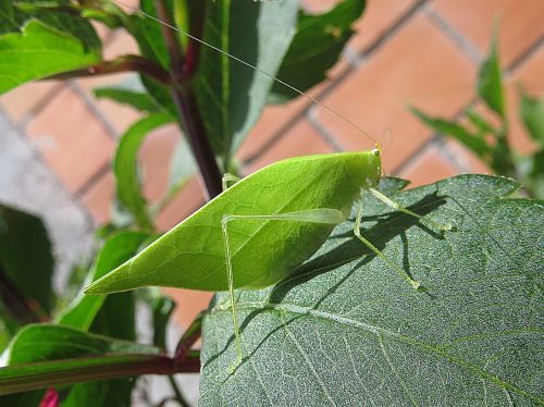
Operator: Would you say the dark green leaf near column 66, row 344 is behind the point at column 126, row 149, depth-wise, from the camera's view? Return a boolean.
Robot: false
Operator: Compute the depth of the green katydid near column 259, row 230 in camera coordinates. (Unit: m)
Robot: Somewhere near 0.180 m.
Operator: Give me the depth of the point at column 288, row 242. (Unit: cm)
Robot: That's 17.9 cm.
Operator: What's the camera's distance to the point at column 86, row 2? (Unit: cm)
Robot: About 19.5 cm from the camera.
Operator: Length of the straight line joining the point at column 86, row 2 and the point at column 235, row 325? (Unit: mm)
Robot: It comes to 66 mm.
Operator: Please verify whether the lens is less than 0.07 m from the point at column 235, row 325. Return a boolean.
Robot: false
